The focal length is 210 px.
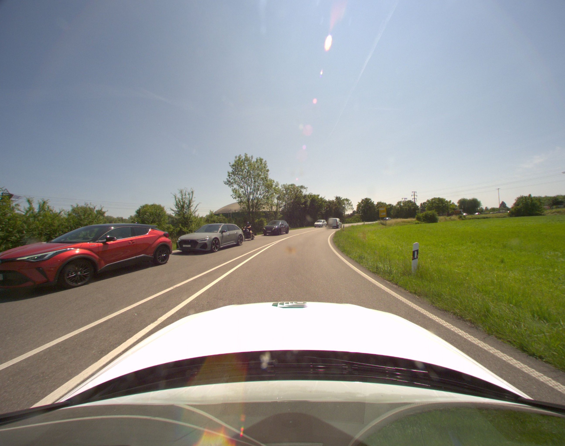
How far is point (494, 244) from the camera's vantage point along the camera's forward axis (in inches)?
533

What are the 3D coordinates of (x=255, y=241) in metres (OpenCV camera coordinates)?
(-2.36, 1.49, 16.15)

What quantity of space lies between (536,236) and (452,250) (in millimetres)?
10197

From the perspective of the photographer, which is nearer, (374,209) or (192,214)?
(192,214)

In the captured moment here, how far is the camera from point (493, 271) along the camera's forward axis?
22.2 feet

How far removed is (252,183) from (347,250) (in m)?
20.0

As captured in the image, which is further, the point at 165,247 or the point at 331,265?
the point at 165,247

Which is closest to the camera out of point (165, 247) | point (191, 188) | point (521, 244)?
point (165, 247)

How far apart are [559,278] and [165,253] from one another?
1260cm

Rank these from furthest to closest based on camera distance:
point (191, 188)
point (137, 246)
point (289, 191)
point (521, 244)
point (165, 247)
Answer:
point (289, 191)
point (191, 188)
point (521, 244)
point (165, 247)
point (137, 246)

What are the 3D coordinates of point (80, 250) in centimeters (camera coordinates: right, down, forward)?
(-520, 72, 534)

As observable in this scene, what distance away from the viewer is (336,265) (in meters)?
7.33

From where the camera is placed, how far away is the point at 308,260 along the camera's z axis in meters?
8.24

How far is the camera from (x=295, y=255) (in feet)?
31.0

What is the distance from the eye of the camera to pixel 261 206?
91.8ft

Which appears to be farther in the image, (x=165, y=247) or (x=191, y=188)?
(x=191, y=188)

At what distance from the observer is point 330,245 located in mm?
12819

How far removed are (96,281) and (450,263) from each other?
1237 centimetres

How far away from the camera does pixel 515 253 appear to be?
1053 cm

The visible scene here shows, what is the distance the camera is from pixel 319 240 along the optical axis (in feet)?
54.0

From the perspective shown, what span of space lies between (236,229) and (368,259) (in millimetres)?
8725

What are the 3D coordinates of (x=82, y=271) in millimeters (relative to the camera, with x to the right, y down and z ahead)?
(-5089, 1213, 5269)

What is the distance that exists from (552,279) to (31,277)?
529 inches
